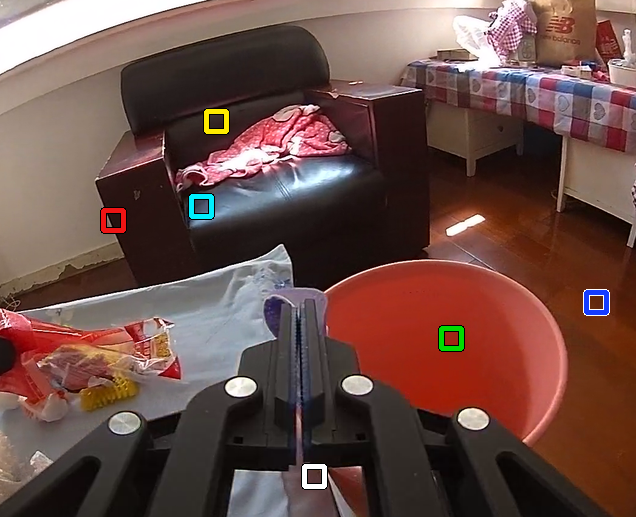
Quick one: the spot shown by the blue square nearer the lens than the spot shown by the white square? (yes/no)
no
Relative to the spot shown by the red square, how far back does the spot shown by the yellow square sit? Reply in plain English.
Roughly 0.433m.
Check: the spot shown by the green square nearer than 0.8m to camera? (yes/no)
yes
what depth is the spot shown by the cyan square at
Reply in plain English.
Depth: 0.987m.
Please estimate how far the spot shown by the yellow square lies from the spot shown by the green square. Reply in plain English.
About 1.165m.
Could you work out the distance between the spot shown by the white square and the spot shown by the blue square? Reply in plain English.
roughly 1.031m
